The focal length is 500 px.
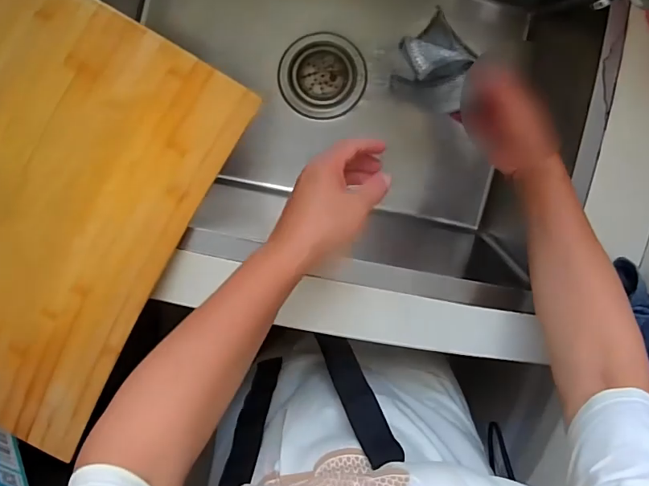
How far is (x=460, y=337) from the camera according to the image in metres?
0.513

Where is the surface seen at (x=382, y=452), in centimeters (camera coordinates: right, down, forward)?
(4.8, 17.9, 39.3)

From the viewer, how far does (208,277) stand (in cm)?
47.7

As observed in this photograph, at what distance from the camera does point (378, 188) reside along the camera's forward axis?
1.325ft

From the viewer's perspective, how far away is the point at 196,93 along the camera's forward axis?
0.430 meters

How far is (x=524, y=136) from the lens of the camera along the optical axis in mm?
424

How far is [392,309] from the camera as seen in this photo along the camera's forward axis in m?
0.507

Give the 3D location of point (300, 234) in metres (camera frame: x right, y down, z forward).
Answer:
(-0.018, -0.006, 0.365)

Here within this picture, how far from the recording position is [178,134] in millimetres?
435

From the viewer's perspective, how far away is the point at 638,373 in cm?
33.7

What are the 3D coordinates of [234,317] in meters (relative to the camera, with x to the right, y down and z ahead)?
(-0.063, 0.053, 0.342)

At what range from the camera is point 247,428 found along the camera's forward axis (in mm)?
487

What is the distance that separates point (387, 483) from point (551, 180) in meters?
0.300
